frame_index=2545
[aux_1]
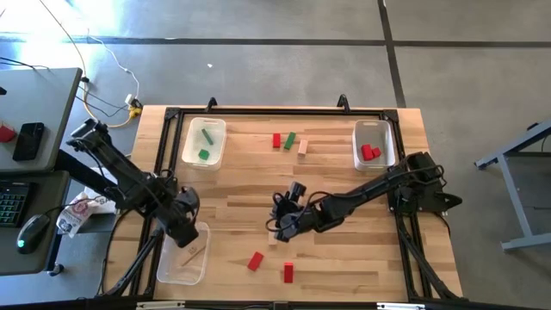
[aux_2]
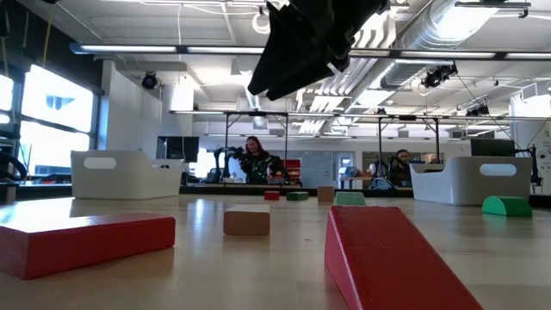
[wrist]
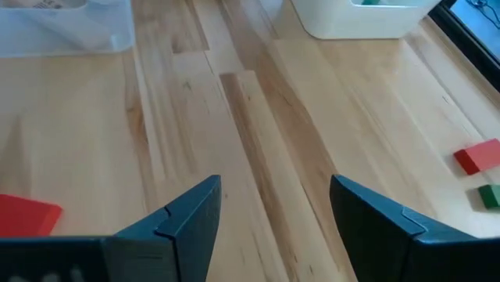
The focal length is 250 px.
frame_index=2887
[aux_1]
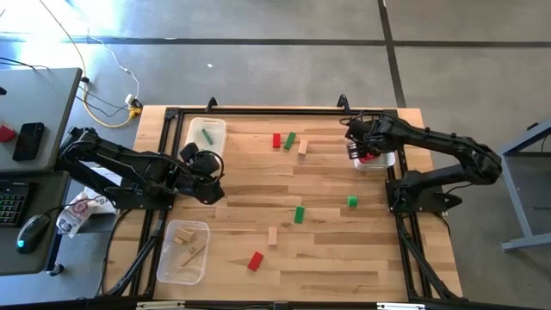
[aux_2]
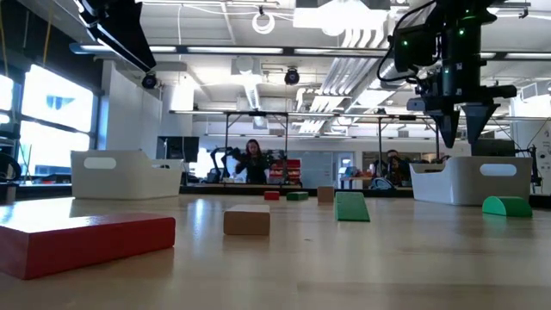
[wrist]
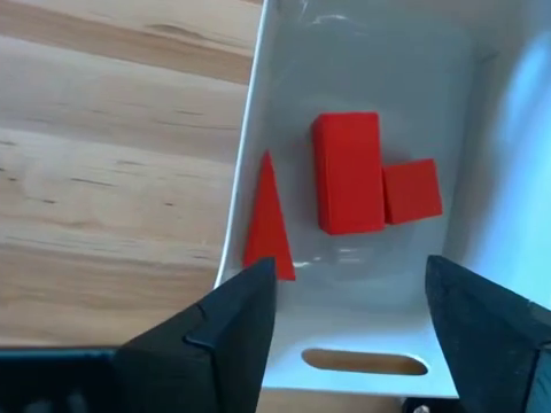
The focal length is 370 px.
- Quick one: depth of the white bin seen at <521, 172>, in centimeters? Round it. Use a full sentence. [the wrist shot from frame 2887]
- The distance from the camera to the white bin seen at <521, 172> is 19 cm.
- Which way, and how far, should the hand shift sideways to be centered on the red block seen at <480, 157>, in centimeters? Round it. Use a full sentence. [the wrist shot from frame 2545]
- The off-center distance of the red block seen at <480, 157> from the gripper centerline is 25 cm to the right.
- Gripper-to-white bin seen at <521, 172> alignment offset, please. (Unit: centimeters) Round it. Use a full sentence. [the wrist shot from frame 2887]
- The alignment correction needed for the white bin seen at <521, 172> in the gripper's own frame is 9 cm to the right and 1 cm up.
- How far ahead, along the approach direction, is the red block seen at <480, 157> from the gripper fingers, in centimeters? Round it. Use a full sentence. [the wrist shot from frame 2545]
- Only counting the approach direction, the red block seen at <480, 157> is forward of the fingertip plane by 17 cm.
